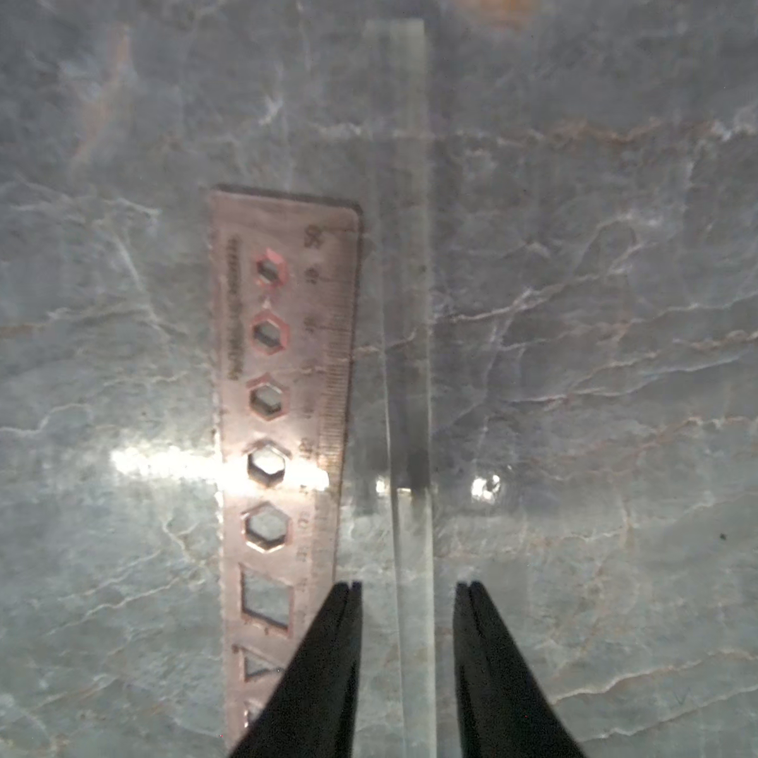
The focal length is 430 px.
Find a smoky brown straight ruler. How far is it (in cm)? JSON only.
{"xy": [283, 243], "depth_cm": 9.6}
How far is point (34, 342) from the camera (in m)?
0.102
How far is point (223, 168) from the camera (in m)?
0.091
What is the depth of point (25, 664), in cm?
13.3
